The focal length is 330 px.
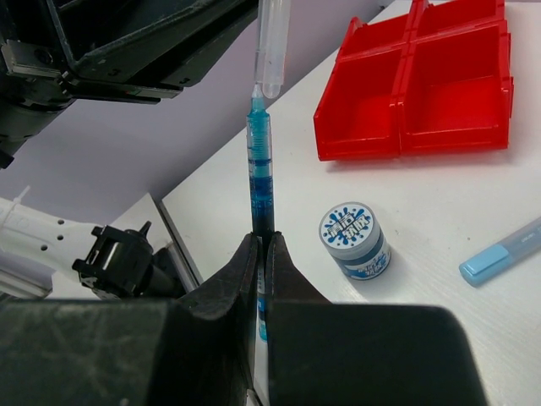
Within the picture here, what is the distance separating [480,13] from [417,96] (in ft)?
0.79

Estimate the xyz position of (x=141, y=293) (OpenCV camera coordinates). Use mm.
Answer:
(-182, 123, 440)

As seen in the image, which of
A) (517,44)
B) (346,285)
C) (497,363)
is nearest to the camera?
(497,363)

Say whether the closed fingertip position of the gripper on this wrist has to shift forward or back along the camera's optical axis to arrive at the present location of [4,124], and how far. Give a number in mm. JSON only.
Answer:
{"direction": "forward", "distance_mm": 43}

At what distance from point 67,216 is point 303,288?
0.72m

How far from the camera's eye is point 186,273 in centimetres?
51.8

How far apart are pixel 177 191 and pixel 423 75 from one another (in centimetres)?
50.2

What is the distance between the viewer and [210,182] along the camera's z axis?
0.65 m

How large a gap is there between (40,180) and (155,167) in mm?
207

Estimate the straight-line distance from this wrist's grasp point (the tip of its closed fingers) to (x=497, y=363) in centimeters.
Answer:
26.5

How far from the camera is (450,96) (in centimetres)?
49.0

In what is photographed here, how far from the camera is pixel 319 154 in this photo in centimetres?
50.1

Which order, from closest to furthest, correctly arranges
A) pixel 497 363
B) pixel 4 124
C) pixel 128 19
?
1. pixel 128 19
2. pixel 4 124
3. pixel 497 363

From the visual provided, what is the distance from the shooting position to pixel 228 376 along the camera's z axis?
0.06m

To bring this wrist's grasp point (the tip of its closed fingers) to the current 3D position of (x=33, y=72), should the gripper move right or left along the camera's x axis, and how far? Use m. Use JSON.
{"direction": "left", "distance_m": 0.085}

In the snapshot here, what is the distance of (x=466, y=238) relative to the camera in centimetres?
35.9

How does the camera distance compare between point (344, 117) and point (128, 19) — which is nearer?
point (128, 19)

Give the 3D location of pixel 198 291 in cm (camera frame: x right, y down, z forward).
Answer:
(-2.0, 2.3, 8.5)

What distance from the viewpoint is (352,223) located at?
354 millimetres

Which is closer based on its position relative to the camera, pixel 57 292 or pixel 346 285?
pixel 346 285

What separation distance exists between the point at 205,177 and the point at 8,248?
0.35 metres

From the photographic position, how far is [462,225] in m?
0.37

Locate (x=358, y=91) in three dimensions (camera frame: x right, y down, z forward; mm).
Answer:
(140, -188, 570)

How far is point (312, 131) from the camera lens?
1.970 feet

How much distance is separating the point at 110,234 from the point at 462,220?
0.42 m

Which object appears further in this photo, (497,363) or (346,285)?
(346,285)

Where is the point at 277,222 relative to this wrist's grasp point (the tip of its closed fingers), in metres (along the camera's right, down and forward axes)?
(0.005, 0.015, 0.354)
